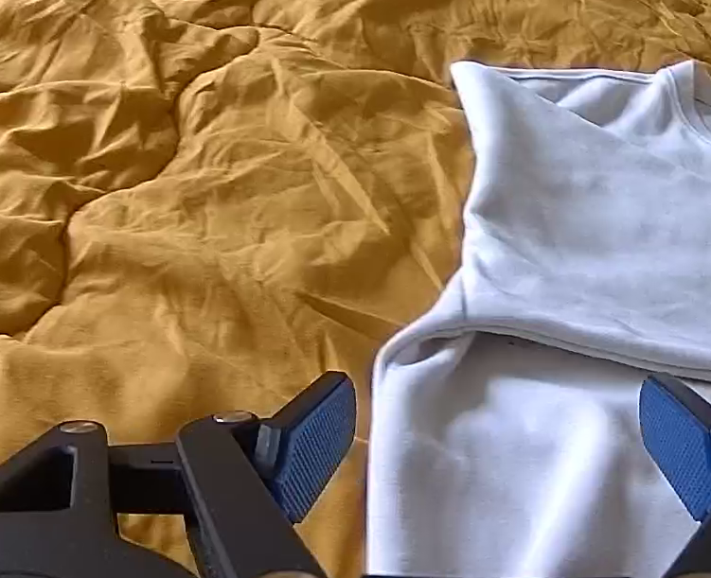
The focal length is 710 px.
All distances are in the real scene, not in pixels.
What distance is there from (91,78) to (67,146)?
6.2 cm

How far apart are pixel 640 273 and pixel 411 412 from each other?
0.16 meters

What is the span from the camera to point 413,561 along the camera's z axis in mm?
186

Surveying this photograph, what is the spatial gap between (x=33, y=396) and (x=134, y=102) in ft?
0.61

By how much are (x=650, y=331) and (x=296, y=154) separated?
0.18m

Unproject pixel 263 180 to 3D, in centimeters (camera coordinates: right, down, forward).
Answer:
(-4.3, -4.9, 32.2)

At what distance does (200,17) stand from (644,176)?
0.941 feet

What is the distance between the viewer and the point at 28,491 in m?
0.09

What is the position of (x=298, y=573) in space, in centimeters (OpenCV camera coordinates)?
(-0.7, 2.9, 6.9)

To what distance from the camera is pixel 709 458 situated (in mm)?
97

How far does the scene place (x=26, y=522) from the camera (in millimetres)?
74

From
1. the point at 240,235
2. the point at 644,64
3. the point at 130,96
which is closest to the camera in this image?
the point at 240,235

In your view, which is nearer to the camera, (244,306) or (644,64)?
(244,306)

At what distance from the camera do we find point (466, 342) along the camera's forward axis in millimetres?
267

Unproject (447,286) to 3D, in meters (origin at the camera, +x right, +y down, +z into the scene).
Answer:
(0.039, -0.001, 0.302)

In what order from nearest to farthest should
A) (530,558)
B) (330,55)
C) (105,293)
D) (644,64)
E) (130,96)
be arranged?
(530,558), (105,293), (130,96), (330,55), (644,64)

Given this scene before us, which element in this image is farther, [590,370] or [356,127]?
[356,127]

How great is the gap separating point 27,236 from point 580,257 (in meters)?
0.24

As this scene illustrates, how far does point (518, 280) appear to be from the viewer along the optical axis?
11.54 inches

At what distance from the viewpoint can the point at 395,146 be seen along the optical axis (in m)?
0.36

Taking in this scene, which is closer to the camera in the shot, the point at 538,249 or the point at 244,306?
the point at 244,306

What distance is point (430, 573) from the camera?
0.608 feet

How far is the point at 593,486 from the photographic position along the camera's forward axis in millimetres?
205
